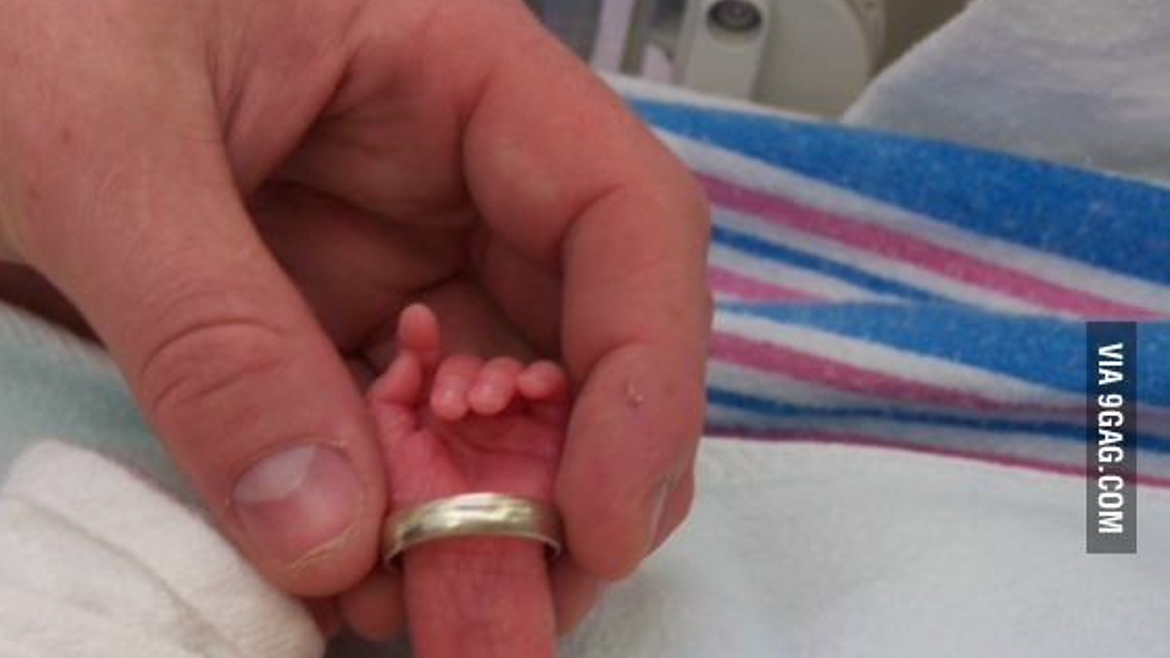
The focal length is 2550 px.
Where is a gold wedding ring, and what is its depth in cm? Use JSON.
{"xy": [471, 521], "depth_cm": 32.4}
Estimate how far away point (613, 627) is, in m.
0.36
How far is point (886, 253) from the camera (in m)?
0.42
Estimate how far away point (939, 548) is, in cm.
36.2
